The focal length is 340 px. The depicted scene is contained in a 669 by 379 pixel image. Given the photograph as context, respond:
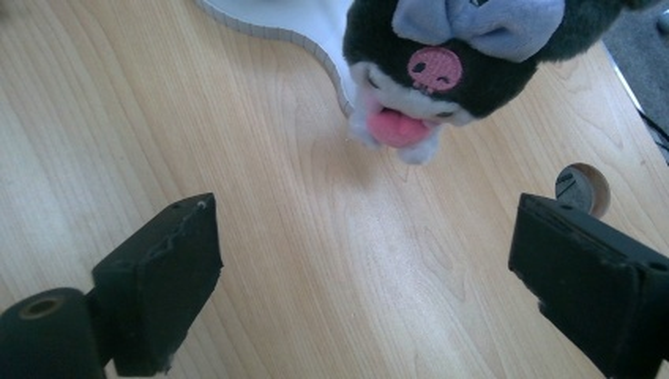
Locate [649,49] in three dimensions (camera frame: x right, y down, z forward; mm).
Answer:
(954, -422, 1034)

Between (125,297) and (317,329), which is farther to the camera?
(317,329)

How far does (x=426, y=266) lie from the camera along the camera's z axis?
254mm

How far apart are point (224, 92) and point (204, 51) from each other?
3.5cm

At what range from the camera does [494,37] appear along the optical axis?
0.110 metres

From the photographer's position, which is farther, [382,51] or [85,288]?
[85,288]

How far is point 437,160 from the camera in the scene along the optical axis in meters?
0.266

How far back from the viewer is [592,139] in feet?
0.930

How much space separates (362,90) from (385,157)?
0.346 feet

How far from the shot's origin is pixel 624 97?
29.2 centimetres

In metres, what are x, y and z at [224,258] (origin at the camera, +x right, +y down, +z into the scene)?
(-0.076, 0.048, 0.239)

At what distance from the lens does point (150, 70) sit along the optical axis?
0.249 meters

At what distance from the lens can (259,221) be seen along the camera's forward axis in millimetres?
245

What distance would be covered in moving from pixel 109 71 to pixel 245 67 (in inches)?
3.79

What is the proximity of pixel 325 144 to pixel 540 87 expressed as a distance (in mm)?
187

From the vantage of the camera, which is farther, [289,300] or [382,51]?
[289,300]

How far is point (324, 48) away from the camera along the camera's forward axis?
0.256 metres
